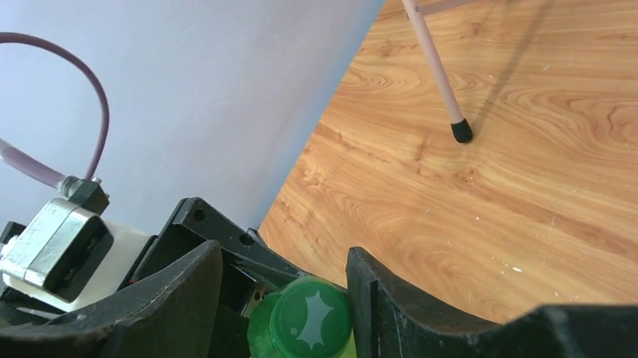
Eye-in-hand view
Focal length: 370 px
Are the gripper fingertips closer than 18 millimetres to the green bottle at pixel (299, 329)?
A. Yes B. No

B

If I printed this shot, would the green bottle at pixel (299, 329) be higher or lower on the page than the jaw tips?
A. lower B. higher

A

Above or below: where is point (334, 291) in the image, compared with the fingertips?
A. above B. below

B

